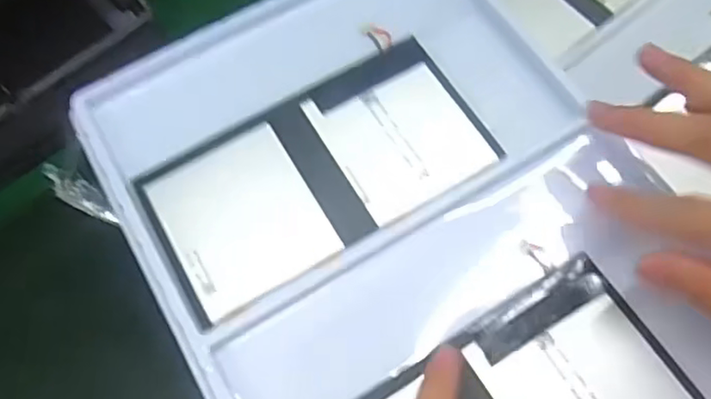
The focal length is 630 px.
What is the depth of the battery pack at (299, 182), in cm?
33.1
